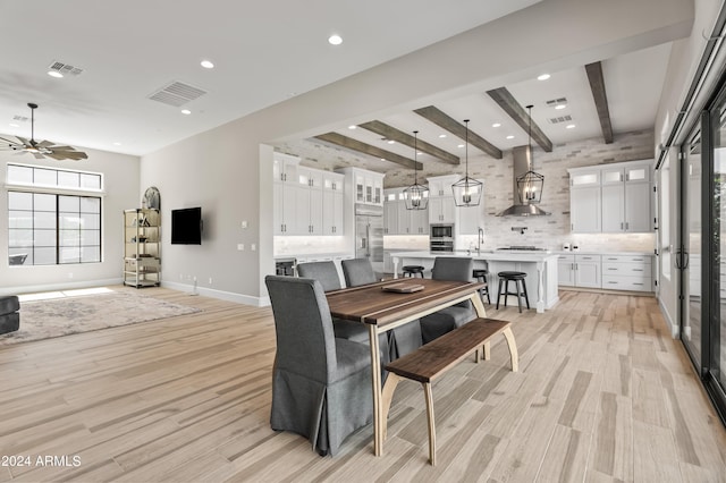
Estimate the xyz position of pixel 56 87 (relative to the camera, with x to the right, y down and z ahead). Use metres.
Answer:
(-4.38, -2.19, 5.12)

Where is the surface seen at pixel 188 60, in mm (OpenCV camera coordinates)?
(-2124, -2207, 4371)

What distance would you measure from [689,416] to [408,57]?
13.6 ft

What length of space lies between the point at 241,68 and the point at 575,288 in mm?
7722

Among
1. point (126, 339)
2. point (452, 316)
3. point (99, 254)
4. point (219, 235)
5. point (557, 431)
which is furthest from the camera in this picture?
point (99, 254)

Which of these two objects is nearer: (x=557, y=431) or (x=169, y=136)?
(x=557, y=431)

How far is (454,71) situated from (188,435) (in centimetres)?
402

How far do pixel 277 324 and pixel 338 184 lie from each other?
6.78 metres

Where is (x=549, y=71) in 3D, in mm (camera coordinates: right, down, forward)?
(1833, -1666, 3520)

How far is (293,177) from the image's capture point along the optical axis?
7.57 meters

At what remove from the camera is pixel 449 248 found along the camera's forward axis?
9.27m

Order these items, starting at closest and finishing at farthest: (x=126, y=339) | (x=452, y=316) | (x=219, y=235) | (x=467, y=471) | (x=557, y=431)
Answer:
(x=467, y=471)
(x=557, y=431)
(x=452, y=316)
(x=126, y=339)
(x=219, y=235)

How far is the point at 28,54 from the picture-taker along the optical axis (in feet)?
13.7

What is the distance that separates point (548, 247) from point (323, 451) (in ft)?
26.0

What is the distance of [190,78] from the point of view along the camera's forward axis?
192 inches

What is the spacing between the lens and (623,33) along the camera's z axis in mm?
2959

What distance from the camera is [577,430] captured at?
88.9 inches

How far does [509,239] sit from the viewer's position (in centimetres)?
891

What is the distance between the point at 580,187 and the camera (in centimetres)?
775

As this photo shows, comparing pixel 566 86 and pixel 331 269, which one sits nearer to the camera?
pixel 331 269

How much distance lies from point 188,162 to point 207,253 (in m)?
2.07

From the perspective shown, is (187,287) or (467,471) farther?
(187,287)

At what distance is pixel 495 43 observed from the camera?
359cm
